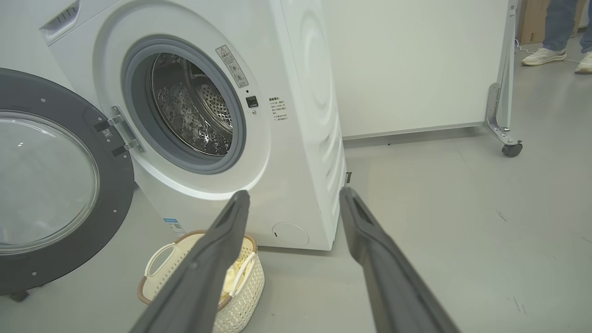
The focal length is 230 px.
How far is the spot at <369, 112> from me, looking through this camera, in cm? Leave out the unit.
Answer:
108.3
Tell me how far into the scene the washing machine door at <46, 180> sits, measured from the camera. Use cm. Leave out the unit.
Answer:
49.3
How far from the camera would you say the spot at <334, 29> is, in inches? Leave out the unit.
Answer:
36.3
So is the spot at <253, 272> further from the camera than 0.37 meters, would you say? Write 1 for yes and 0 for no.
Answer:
1
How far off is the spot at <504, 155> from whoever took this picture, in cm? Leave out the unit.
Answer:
90.5
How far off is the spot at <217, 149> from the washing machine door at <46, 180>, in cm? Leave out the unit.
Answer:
38.9
